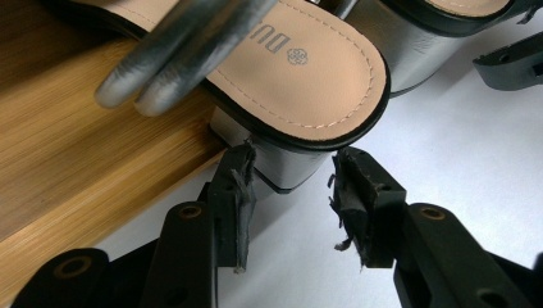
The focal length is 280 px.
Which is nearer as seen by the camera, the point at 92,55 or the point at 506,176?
the point at 92,55

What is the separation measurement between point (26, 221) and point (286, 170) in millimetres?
108

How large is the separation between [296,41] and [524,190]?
167 mm

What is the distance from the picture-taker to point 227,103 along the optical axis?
91 mm

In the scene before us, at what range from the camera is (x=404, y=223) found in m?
0.072

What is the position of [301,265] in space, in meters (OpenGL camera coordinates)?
(0.015, -0.053, -0.132)

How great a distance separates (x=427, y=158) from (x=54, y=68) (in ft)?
0.667

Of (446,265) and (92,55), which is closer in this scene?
(446,265)

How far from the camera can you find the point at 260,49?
9.8 cm

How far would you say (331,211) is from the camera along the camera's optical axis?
0.464 feet

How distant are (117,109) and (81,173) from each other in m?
0.034

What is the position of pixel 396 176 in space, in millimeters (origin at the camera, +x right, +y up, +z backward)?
(69, -13, -151)

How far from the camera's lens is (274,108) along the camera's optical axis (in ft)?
0.293

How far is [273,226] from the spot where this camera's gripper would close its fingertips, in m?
0.037

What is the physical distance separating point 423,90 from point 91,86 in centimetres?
18.7

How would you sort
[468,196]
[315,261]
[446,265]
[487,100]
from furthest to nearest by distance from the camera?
[487,100] → [468,196] → [315,261] → [446,265]

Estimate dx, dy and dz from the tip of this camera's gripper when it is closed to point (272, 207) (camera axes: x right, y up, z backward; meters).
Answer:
(-0.010, -0.020, -0.024)

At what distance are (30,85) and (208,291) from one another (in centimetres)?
14.5

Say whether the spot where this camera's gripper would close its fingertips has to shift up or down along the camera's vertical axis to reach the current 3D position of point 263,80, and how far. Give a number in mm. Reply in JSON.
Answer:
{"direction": "up", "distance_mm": 31}

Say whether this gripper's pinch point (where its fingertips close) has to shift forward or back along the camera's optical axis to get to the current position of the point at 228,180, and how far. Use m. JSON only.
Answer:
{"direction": "back", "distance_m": 0.034}

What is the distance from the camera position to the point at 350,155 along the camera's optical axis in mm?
92

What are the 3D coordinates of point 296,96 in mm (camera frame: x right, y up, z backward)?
(9, 19, -92)

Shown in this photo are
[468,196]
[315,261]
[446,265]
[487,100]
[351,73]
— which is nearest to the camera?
[446,265]

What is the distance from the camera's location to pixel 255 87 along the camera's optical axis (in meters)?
0.092

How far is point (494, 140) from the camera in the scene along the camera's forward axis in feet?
0.559

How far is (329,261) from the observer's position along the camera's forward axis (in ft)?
0.441

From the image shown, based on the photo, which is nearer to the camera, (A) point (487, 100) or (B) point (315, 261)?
(B) point (315, 261)
